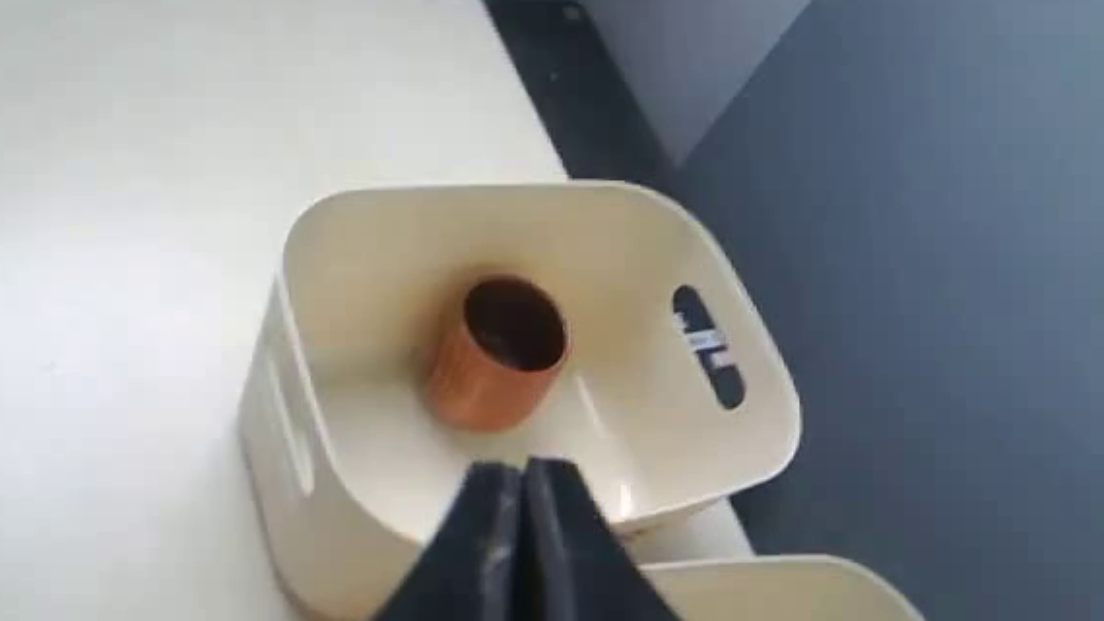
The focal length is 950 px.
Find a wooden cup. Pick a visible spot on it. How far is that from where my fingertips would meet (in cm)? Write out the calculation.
Where the fingertips would meet: at (524, 527), depth ≈ 12.0 cm
Wooden cup: at (503, 344), depth ≈ 55.1 cm
Forward = object depth - fingertip depth = 55.1 - 12.0 = 43.1 cm
Right of the fingertips ≈ -1.4 cm
Down from the fingertips ≈ 0.9 cm
Distance = √(forward² + right² + down²) = √(43.1² + (-1.4)² + 0.9²) = 43.1 cm
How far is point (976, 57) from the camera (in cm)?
77.7
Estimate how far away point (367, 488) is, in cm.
50.7
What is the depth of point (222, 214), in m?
0.57
